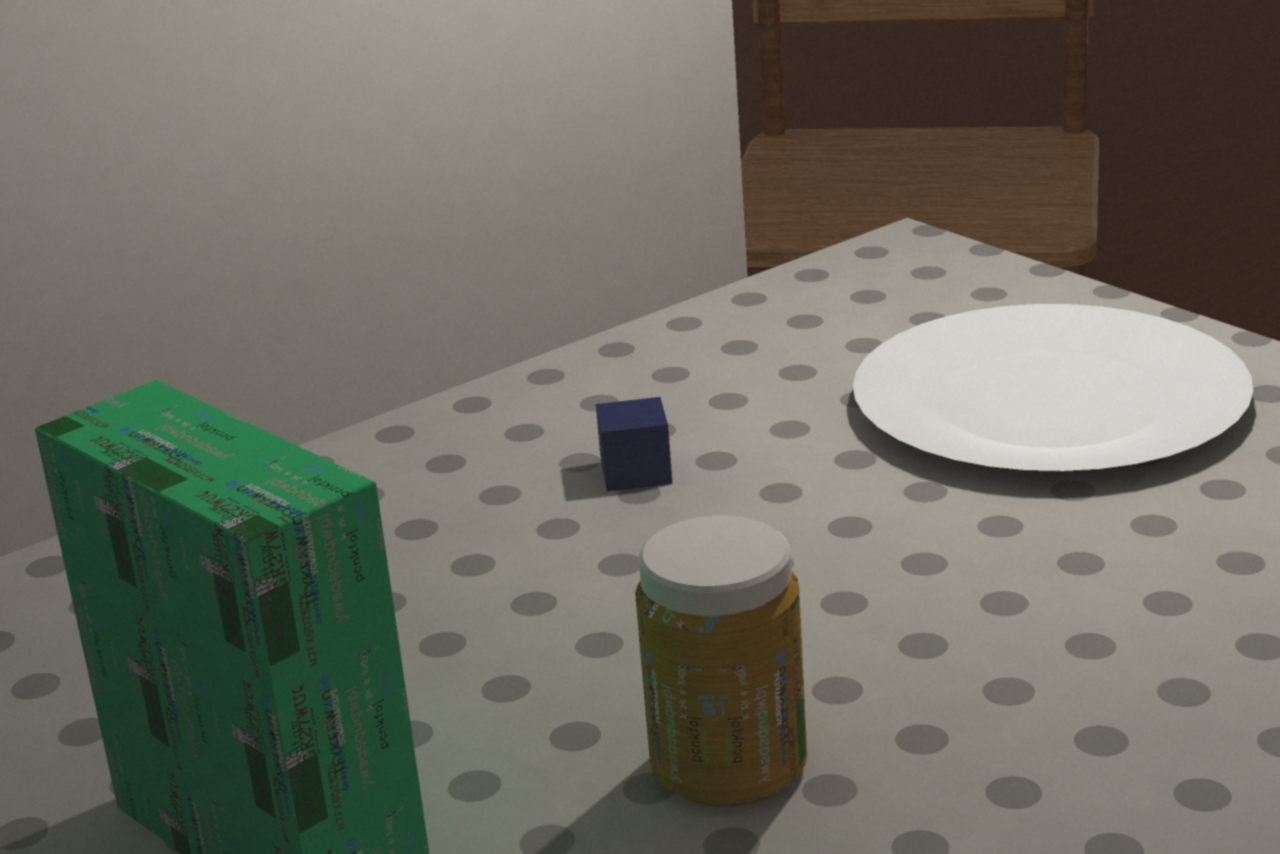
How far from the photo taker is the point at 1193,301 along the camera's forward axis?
10.988 ft

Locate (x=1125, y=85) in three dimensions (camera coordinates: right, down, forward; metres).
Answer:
(0.974, -0.685, 4.339)

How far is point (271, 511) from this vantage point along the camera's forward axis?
2.713ft

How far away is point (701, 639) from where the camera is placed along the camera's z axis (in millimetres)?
921

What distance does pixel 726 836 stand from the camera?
94.6 centimetres

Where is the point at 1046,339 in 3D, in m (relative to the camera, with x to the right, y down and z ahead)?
(0.258, -0.056, 1.373)

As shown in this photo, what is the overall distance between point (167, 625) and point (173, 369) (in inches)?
25.11

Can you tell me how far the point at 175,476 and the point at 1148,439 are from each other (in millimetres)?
603

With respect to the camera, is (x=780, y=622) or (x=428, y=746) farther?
(x=428, y=746)

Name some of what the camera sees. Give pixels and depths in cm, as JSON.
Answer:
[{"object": "cube", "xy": [634, 444], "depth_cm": 123.6}, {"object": "plate", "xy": [1053, 387], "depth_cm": 131.8}]

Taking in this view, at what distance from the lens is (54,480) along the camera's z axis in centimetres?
91.7

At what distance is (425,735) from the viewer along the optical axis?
40.72 inches

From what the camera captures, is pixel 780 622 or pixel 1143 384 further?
pixel 1143 384

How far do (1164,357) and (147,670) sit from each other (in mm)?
690

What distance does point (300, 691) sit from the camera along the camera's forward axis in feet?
2.776

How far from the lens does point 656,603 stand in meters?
0.934

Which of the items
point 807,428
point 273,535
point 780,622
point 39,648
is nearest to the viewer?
point 273,535

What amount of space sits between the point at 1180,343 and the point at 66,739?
708 mm
